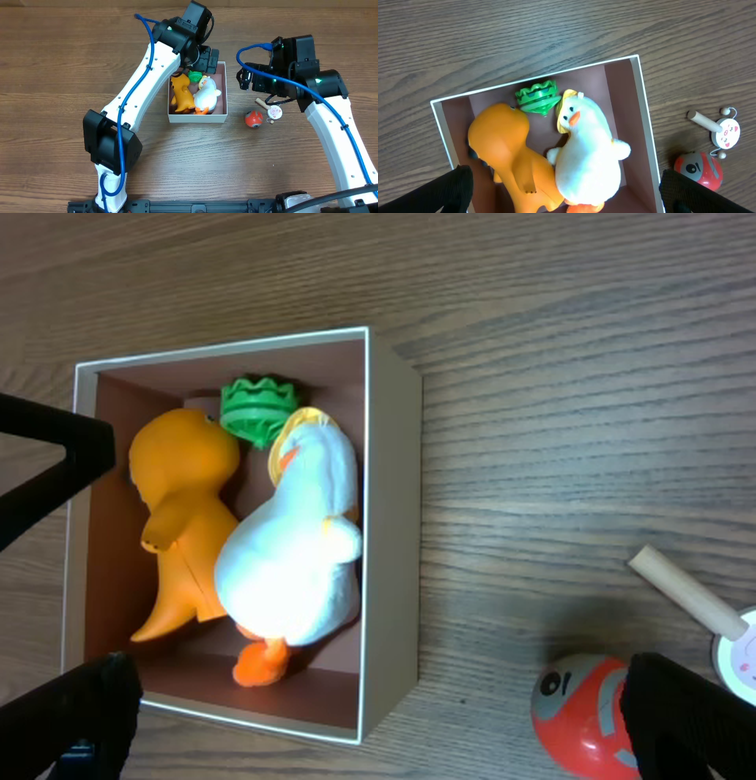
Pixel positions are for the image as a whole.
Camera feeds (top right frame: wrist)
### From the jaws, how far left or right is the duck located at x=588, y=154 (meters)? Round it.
0.02 m right

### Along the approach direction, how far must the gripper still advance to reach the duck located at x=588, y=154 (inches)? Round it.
4 in

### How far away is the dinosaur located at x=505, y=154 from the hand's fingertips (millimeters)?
124 mm

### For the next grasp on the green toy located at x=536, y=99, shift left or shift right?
left

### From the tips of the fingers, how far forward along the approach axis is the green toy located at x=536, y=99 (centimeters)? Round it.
12 cm

